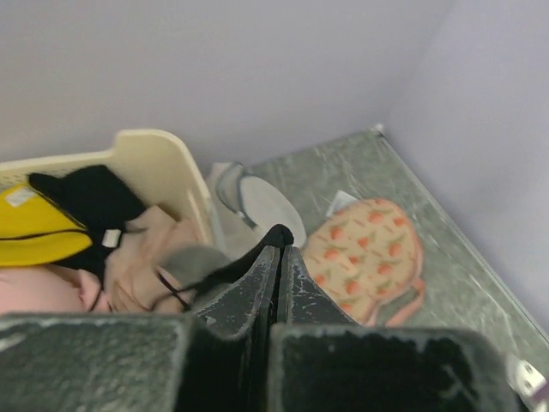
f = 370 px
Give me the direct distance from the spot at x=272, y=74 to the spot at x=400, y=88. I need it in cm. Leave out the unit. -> 36.3
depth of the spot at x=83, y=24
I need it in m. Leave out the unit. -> 0.391
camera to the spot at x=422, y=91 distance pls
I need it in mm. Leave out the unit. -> 771
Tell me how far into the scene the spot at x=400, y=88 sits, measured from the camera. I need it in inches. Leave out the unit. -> 31.5
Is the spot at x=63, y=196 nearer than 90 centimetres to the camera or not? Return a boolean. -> true
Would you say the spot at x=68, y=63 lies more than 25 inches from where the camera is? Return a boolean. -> false
